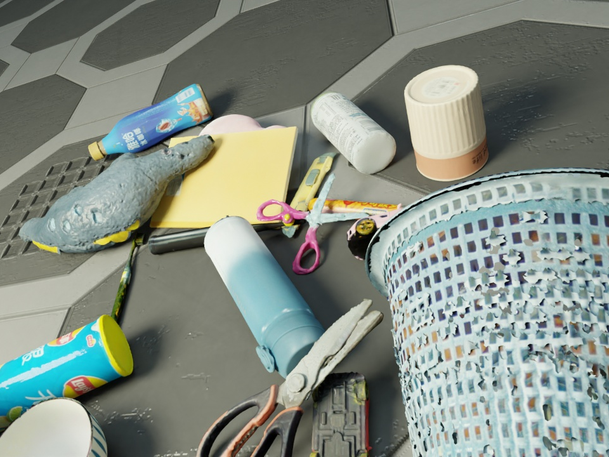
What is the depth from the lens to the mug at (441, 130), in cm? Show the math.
Opposite edges: (437, 66), (455, 180)
True size across the view ≈ 13.5 cm
Apparent size = √((455 - 437)² + (180 - 66)²) = 115 px
Focal length ≈ 580 px
Distance = focal length × true size / apparent size = 580 × 13.5 / 115 = 68.1 cm
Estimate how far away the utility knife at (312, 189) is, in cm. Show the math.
Opposite edges: (329, 152), (285, 235)
True size across the view ≈ 12.1 cm
Apparent size = √((329 - 285)² + (235 - 152)²) = 94 px
Distance = focal length × true size / apparent size = 580 × 12.1 / 94 = 74.7 cm
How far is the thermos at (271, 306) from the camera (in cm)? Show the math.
Opposite edges: (212, 225), (301, 359)
True size across the view ≈ 17.0 cm
Apparent size = √((301 - 212)² + (359 - 225)²) = 161 px
Distance = focal length × true size / apparent size = 580 × 17.0 / 161 = 61.2 cm
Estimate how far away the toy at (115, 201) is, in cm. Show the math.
Opposite edges: (45, 251), (210, 136)
True size across the view ≈ 28.7 cm
Apparent size = √((210 - 45)² + (251 - 136)²) = 201 px
Distance = focal length × true size / apparent size = 580 × 28.7 / 201 = 82.8 cm
